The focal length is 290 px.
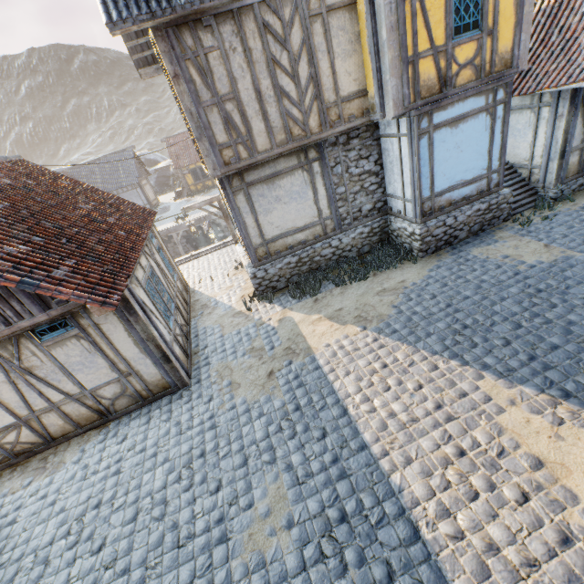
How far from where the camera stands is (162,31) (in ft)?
19.5

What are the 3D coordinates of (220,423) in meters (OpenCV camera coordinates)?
(-1.48, 2.72, 6.03)

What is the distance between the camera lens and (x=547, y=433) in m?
4.27

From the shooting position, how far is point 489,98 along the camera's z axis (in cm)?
765

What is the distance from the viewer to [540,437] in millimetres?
4254

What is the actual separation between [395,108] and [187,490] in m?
9.26

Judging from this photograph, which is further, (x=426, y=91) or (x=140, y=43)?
(x=140, y=43)

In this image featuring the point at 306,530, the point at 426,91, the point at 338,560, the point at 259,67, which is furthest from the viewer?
the point at 426,91

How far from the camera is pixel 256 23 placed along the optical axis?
630 centimetres

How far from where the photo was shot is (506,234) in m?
8.76

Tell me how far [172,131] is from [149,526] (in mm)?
93655

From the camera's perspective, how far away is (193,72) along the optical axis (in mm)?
6340

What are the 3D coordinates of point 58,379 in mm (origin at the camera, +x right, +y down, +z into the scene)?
(-4912, 1836, 6152)

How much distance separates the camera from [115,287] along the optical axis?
538cm

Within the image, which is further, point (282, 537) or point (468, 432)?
point (468, 432)

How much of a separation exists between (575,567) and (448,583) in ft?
4.42

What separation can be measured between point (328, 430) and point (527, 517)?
2.82m

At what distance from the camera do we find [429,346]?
617 cm

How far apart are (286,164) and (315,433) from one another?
693 cm

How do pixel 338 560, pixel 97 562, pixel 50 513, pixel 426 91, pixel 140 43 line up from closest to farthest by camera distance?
pixel 338 560, pixel 97 562, pixel 50 513, pixel 426 91, pixel 140 43

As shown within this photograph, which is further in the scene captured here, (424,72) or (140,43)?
(140,43)

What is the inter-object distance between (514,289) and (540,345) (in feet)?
5.92

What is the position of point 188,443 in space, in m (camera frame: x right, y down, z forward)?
(-2.07, 3.04, 5.85)
